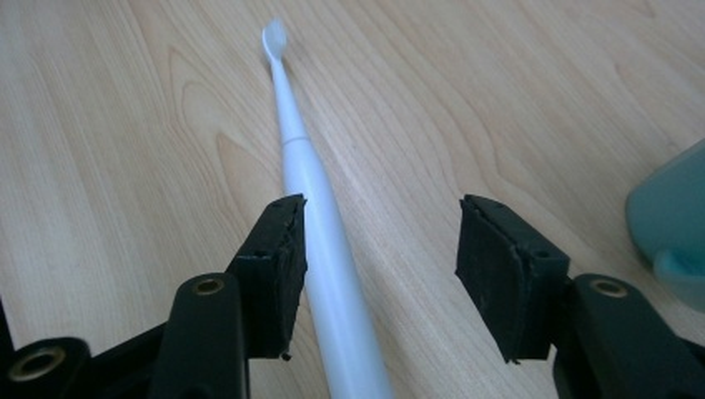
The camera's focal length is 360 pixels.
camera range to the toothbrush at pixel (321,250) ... 0.169 metres
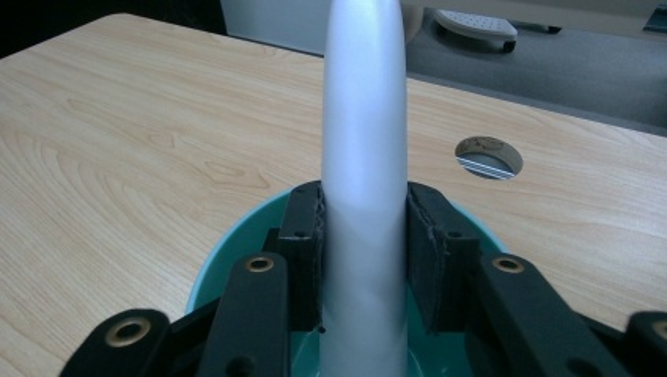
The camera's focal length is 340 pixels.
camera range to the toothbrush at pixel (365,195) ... 0.089 metres
